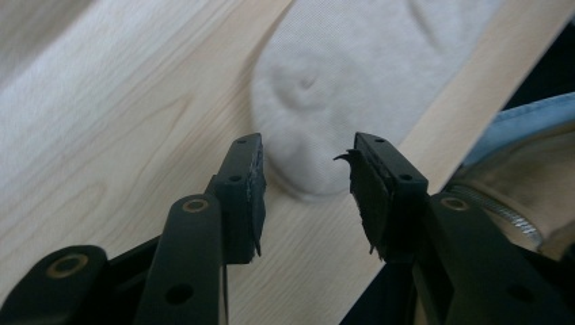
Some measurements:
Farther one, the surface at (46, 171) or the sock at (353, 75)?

the sock at (353, 75)

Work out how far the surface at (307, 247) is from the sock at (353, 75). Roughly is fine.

9 cm

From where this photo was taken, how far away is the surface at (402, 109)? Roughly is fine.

15 cm

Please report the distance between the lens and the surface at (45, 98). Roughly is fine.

11 cm

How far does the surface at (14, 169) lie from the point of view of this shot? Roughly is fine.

11 cm

